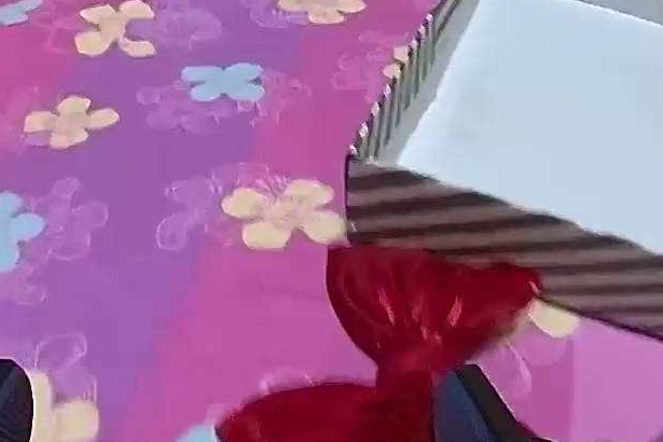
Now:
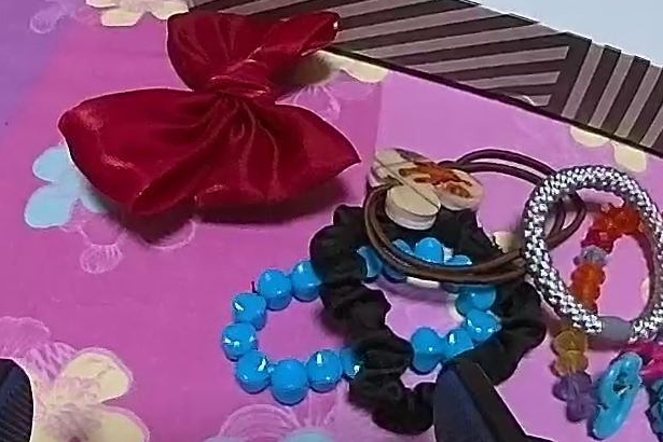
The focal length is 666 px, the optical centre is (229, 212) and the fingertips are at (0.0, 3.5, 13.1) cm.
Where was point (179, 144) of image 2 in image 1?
out of view
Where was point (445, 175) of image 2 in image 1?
out of view
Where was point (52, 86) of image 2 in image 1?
[189, 334]
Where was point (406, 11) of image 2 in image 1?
[613, 265]
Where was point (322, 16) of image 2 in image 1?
[519, 272]
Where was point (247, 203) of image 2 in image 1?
out of view
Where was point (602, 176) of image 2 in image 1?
out of view
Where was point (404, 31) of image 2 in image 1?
[607, 285]
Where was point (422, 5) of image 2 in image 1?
[631, 262]
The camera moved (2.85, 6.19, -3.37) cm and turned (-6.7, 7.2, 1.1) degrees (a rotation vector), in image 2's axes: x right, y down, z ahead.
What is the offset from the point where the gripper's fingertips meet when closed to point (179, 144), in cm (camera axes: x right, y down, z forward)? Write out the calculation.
Match in image 1: out of view, so can't triangulate
Depth by eye ≈ 19.2 cm
Right of the camera = (x - centre x) × depth / focal length = (179 - 229) × 19.2 / 666 = -1.4 cm
Down from the camera = (y - centre y) × depth / focal length = (144 - 212) × 19.2 / 666 = -2.0 cm
From the fingertips = (right, down, depth) - fingertips = (-1.4, -2.0, 19.2) - (0.0, 3.5, 13.1) = (-1.4, -5.5, 6.1) cm
Between the fingers? no
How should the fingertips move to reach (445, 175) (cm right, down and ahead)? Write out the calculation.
Match in image 1: out of view, so can't triangulate
Depth by eye ≈ 19.6 cm
Right of the camera ≈ 6.6 cm
Down from the camera ≈ -1.1 cm
From the fingertips = (right, down, depth) - fingertips = (6.6, -1.1, 19.6) - (0.0, 3.5, 13.1) = (6.6, -4.6, 6.5) cm
Between the fingers? no
